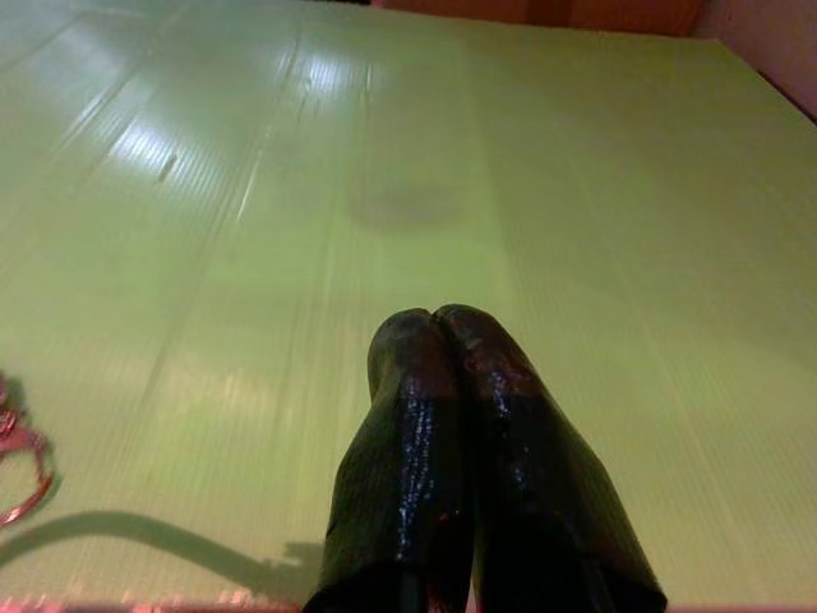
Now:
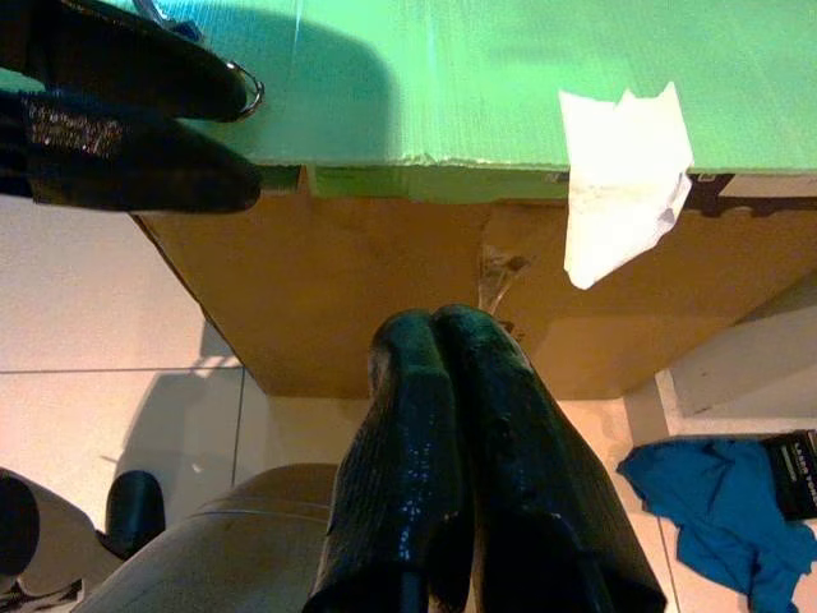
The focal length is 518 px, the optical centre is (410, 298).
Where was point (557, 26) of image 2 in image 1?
hidden
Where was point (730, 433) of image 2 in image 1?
out of view
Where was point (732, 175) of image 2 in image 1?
out of view
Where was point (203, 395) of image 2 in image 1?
out of view
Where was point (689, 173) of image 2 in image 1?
out of view
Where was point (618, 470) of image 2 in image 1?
out of view
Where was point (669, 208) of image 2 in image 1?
out of view
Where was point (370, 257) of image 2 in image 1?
hidden
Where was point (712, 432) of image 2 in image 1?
out of view
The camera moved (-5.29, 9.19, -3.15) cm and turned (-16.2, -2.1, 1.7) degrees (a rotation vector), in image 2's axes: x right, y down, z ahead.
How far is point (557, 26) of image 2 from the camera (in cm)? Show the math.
In image 1: hidden, so can't triangulate
Depth ≈ 21.0 cm
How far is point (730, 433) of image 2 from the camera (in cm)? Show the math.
In image 1: out of view, so can't triangulate
Depth ≈ 66.3 cm
